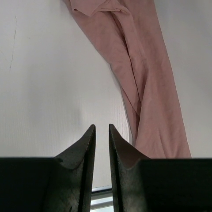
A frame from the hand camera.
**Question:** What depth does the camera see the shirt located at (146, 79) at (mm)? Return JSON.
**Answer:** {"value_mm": 346}

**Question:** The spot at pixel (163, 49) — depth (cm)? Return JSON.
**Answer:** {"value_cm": 36.0}

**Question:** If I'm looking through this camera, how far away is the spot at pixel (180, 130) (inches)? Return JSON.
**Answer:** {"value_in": 14.3}

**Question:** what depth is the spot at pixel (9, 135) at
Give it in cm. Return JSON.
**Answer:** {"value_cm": 28.7}

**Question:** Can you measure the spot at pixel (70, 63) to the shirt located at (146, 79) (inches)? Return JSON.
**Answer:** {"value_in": 6.0}

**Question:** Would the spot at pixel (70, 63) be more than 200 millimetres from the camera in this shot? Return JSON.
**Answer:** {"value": true}

